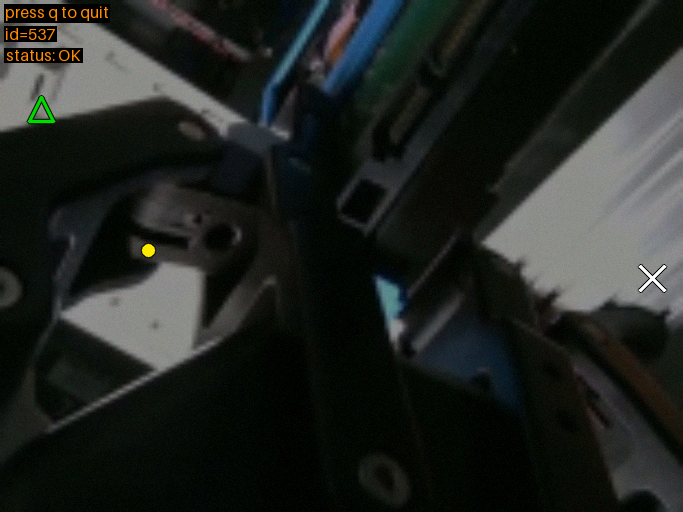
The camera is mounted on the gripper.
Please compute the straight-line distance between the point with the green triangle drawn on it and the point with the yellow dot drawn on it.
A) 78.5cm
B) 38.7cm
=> B
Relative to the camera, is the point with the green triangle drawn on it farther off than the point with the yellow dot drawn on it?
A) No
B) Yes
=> B
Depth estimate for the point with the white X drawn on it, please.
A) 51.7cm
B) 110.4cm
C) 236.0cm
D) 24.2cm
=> A
